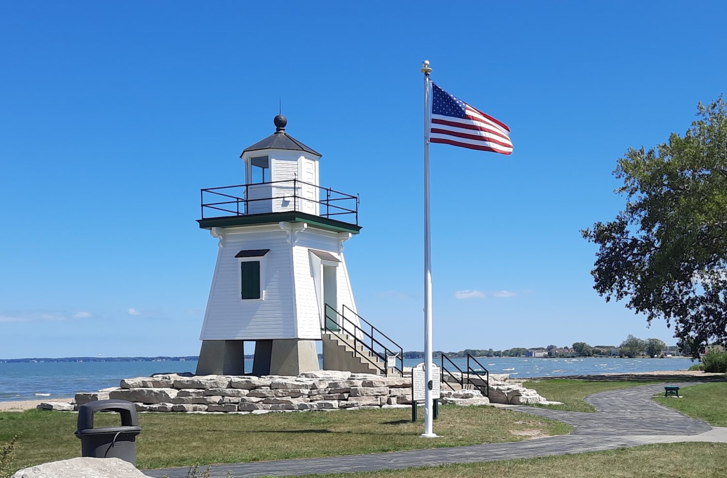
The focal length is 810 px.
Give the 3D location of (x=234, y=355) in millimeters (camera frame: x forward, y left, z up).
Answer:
(26312, 4160, -3760)

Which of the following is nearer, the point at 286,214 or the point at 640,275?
the point at 286,214

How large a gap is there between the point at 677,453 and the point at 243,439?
798cm

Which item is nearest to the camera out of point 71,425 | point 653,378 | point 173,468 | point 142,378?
point 173,468

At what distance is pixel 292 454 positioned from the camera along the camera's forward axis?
1388 centimetres

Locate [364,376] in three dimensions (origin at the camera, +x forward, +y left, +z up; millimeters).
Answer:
(23016, -34, -3878)

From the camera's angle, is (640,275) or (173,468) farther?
(640,275)

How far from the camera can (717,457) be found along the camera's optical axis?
13352 millimetres

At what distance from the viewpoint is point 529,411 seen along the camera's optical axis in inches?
802

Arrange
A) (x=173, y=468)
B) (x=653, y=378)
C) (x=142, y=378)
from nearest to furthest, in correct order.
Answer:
(x=173, y=468), (x=142, y=378), (x=653, y=378)

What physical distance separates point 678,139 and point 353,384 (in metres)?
23.5

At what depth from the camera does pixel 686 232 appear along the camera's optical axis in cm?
3469

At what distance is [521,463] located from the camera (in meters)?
12.6

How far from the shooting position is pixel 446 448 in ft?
48.3

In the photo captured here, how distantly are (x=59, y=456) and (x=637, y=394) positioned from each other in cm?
1998

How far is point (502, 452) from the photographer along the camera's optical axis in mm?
13984

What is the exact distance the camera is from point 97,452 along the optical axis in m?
9.44

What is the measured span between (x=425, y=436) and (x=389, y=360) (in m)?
9.68

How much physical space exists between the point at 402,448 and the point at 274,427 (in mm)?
4128

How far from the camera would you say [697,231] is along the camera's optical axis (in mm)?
34406

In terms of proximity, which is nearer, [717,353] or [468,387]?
[468,387]

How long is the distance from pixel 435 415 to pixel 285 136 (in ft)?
39.7

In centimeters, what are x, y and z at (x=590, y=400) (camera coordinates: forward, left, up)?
(2531, -706, -502)
